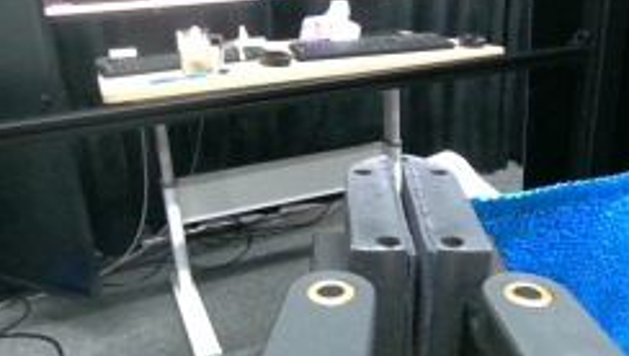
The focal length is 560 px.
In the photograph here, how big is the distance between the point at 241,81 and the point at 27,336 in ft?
3.371

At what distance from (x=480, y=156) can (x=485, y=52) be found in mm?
1291

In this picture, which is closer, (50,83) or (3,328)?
(50,83)

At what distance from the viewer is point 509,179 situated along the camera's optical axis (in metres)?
2.574

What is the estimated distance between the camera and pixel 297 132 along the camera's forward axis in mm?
2179

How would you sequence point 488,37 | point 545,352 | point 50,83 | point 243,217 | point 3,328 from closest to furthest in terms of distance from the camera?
point 545,352
point 50,83
point 3,328
point 243,217
point 488,37

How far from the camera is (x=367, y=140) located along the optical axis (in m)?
2.324

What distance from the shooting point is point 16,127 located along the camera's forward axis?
0.946 meters

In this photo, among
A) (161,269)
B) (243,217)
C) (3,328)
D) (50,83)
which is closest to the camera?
(50,83)

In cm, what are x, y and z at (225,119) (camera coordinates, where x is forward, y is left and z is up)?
(204.6, 31.9, 21.0)

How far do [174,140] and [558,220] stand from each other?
5.990 ft

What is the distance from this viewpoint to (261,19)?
66.72 inches

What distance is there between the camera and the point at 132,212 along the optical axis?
197.9 centimetres

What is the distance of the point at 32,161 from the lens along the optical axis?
1.464 metres

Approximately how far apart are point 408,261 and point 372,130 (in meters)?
2.262

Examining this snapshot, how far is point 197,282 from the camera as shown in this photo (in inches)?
72.78

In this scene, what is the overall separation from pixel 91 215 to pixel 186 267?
0.461 m

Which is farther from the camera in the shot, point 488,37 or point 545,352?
point 488,37

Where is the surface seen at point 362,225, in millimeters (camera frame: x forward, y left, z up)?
(87, -8, -7)

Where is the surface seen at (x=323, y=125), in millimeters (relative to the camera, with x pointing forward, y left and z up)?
(2220, -39, 209)

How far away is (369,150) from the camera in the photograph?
187.9cm

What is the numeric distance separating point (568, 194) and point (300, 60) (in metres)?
1.276

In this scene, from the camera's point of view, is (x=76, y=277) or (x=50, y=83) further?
(x=76, y=277)
